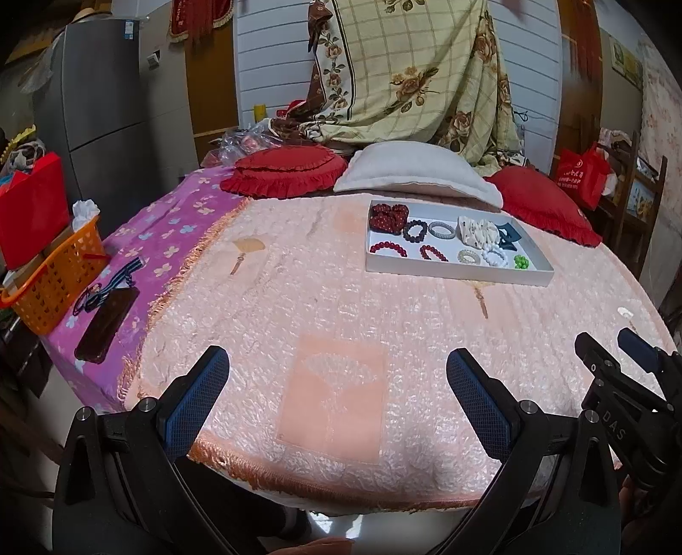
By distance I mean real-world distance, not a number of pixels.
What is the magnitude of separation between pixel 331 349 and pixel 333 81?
3.802 ft

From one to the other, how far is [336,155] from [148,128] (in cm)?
154.8

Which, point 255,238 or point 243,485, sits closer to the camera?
point 243,485

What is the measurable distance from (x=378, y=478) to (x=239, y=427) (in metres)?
0.13

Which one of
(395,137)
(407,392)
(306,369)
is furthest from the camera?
(395,137)

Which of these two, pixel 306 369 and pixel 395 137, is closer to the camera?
pixel 306 369

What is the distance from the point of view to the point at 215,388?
0.09 meters

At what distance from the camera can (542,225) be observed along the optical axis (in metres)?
0.53

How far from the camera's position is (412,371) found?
0.26m

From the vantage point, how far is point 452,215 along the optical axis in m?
0.53

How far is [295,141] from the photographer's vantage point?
950 millimetres

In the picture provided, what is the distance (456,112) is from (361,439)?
1199mm

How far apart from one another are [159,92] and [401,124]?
4.955 ft

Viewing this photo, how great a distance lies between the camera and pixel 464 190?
55.6 centimetres

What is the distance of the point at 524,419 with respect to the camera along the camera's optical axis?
0.184 feet

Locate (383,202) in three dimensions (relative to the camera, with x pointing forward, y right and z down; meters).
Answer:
(0.529, 0.089, -0.156)

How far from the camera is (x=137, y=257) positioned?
1.346 ft

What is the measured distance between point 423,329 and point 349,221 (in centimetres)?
28.3

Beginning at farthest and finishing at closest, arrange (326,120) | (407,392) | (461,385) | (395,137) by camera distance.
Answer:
(326,120) > (395,137) > (407,392) > (461,385)

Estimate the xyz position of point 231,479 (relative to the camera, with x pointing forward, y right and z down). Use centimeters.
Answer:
(17.3, -10.0, 18.5)

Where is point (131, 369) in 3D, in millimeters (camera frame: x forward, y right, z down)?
(243, -268, 117)

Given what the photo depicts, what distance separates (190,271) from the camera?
397 millimetres
